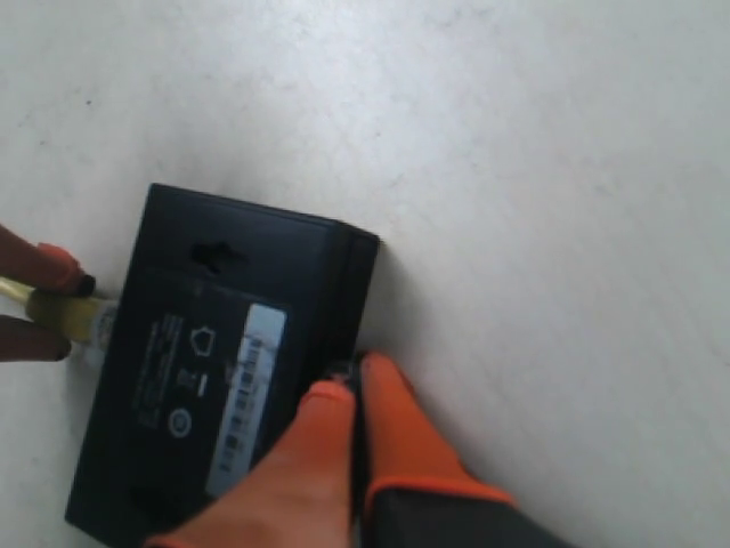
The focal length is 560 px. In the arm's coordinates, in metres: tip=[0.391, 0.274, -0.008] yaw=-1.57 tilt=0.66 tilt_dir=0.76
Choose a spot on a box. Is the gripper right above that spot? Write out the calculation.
Box: at (228, 343)
Going straight down, the gripper lands at: (374, 395)
Gap right in the picture ≈ -0.018 m
Gap up in the picture ≈ 0.012 m
Picture right, in the arm's axes = (cos(yaw), sin(yaw)) = (cos(-1.57), sin(-1.57)) = (0.001, -1.000)
Picture up, in the arm's axes = (-sin(yaw), cos(yaw)) = (1.000, 0.001)
Move = gap right * picture right + gap up * picture up = -0.018 * (0.001, -1.000) + 0.012 * (1.000, 0.001) = (0.012, 0.018) m
Target = tip + move = (0.391, 0.274) + (0.012, 0.018) = (0.403, 0.292) m
Distance to move = sqrt(0.012^2 + 0.018^2) = 0.022 m
Lined up (within 0.02 m)? 0.022 >= 0.02, so no
